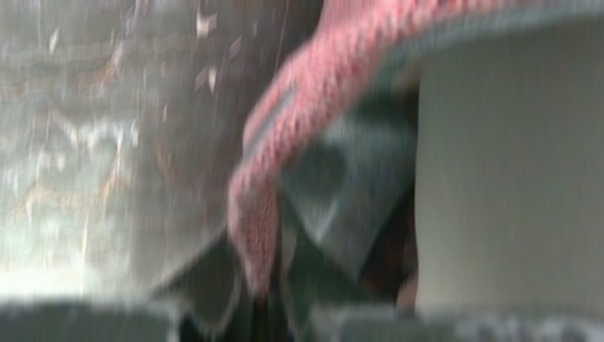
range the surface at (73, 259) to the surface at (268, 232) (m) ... 0.132
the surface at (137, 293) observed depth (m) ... 0.247
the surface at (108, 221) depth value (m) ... 0.213
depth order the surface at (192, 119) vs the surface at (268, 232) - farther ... surface at (192, 119)
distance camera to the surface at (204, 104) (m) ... 0.229
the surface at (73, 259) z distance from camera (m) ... 0.207
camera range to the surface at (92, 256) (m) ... 0.214
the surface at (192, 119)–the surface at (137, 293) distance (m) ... 0.086
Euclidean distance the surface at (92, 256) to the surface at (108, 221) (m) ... 0.016
